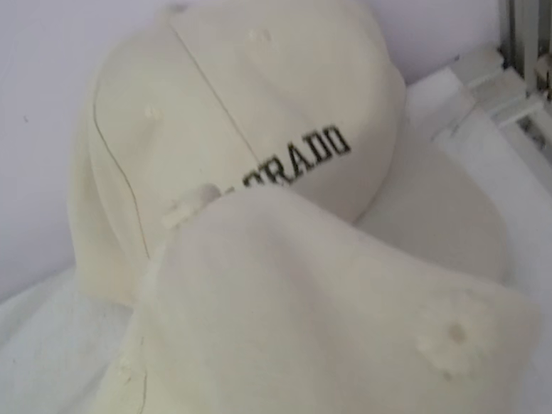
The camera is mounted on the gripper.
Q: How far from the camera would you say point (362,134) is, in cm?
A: about 24.5 cm
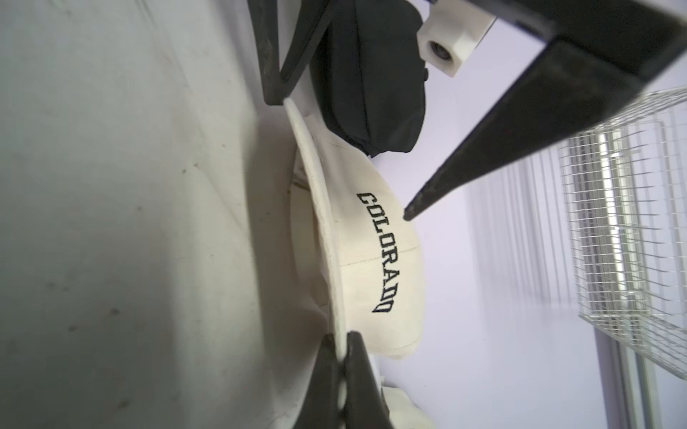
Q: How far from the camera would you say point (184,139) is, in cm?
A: about 9.6 cm
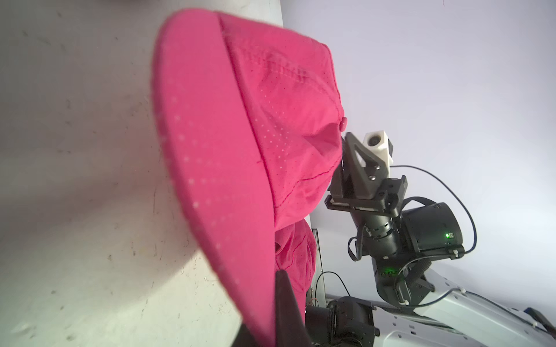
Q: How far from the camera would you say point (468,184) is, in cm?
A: about 53.7 cm
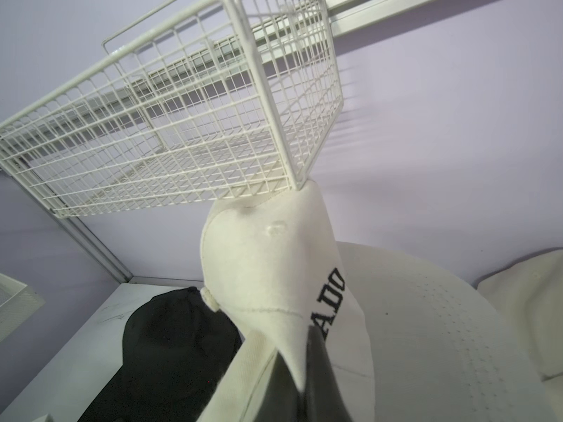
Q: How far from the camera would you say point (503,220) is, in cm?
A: about 26.6 cm
